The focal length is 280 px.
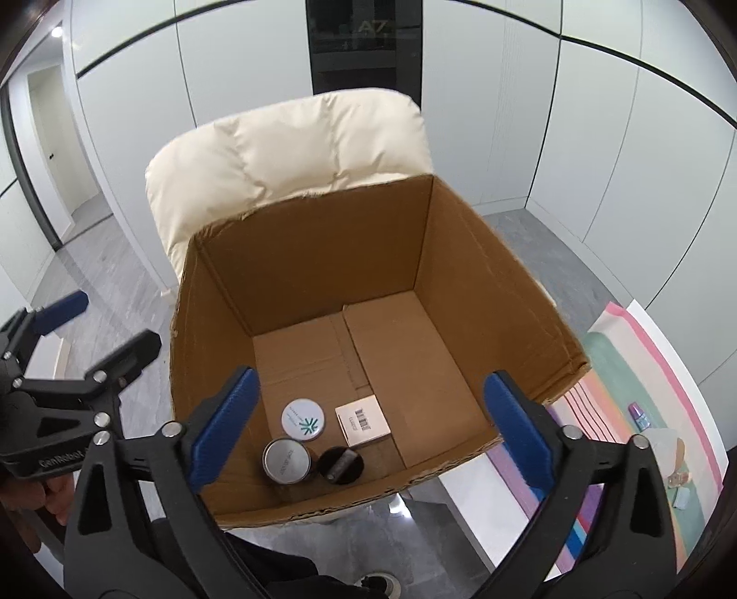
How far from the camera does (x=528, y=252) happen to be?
1.172m

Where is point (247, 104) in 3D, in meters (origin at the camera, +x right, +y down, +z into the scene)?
(-0.365, -0.549, 0.654)

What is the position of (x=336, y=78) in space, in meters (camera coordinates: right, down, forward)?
(-0.104, -0.649, 0.692)

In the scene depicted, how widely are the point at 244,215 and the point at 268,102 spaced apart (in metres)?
0.654

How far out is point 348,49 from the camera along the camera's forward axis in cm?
63.0

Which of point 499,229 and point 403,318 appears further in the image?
point 499,229

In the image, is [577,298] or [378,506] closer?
[378,506]

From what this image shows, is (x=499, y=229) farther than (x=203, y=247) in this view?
Yes

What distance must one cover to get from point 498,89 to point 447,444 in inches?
47.86

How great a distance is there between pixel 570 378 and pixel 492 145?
3.929 ft

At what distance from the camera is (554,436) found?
6.3cm

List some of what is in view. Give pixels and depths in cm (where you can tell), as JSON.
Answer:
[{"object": "small barcoded carton", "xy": [363, 419], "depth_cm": 29.7}, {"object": "open cardboard box", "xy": [465, 258], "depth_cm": 31.3}, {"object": "black round sponge", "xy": [341, 464], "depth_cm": 28.1}, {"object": "cream padded chair", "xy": [286, 148], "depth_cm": 42.1}, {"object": "small purple bottle", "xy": [638, 411]}, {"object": "green logo", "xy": [310, 426], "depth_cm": 31.9}]

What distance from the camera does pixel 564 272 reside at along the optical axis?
1.085 m

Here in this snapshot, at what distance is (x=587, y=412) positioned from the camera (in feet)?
0.921

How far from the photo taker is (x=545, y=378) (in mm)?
218

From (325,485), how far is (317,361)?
0.586 ft

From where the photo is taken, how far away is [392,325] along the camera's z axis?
43.2 centimetres

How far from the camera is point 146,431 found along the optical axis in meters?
0.661
